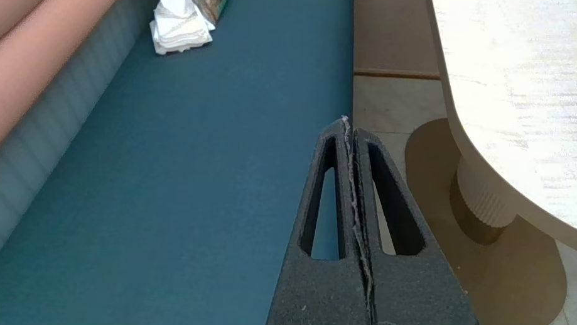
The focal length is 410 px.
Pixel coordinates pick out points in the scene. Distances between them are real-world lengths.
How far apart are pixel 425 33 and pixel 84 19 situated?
1.170 m

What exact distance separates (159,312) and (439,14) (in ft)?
1.688

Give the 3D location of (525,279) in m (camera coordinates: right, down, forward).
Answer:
(0.594, 0.292, 0.993)

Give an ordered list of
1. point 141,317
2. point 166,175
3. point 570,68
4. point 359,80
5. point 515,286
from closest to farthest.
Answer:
point 570,68 → point 141,317 → point 166,175 → point 515,286 → point 359,80

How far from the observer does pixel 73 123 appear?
0.764 m

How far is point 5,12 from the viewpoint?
1.781 ft

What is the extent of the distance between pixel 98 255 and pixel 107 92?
38.7 centimetres

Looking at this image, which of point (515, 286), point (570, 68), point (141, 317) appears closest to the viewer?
point (570, 68)

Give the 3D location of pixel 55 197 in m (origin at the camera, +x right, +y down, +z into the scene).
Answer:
(-0.375, 0.056, 0.680)

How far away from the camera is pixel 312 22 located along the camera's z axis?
1012mm

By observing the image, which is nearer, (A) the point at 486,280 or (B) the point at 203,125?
(B) the point at 203,125

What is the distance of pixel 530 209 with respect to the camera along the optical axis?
299mm

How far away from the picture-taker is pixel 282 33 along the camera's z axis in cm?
98.4

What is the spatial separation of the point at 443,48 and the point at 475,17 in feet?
0.277

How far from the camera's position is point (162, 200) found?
667 millimetres

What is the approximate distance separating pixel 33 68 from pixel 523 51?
24.44 inches

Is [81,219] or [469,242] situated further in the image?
[469,242]

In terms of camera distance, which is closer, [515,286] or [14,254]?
[14,254]

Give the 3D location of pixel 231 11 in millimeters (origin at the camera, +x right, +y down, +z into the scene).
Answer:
(-145, -394, 1064)

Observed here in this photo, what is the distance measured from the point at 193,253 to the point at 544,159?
46.5cm

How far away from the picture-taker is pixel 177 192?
678 millimetres

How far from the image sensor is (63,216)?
2.147ft

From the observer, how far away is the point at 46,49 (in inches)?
23.61
